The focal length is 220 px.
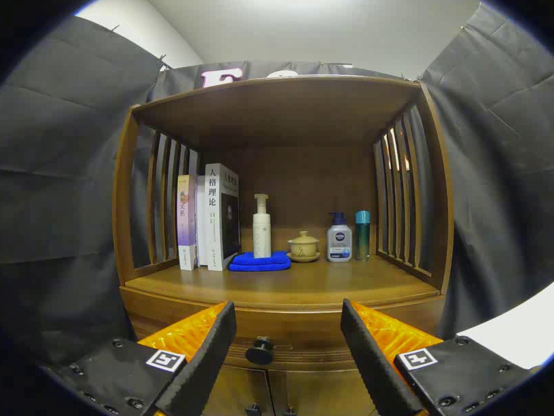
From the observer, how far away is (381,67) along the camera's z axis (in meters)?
1.65

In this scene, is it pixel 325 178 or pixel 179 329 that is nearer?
pixel 179 329

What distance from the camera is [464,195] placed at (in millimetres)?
835

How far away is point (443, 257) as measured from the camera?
0.25 m

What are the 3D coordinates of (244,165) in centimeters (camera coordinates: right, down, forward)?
(-9.9, -14.6, 66.1)

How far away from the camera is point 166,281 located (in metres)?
0.36

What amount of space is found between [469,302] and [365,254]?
29.19 inches

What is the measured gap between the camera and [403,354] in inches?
2.33

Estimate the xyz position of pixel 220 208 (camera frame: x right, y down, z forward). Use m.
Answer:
(-0.123, -0.001, 0.480)

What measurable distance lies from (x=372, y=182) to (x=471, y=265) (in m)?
0.71

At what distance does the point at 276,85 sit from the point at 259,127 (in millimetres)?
187

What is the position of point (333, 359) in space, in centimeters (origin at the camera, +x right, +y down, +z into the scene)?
(7.9, 25.4, 24.7)

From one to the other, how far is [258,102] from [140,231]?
2.871ft

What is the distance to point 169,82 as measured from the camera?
4.065 feet

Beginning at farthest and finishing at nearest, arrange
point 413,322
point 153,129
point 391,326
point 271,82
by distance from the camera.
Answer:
1. point 153,129
2. point 271,82
3. point 413,322
4. point 391,326

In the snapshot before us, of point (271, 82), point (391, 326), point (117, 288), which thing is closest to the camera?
point (391, 326)

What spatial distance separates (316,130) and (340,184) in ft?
0.65

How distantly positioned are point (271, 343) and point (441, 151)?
400 millimetres

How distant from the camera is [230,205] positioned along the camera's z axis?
0.56 meters

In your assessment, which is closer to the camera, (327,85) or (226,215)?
(327,85)

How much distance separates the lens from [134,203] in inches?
36.02

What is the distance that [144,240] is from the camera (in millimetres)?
906

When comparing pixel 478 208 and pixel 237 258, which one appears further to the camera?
pixel 478 208
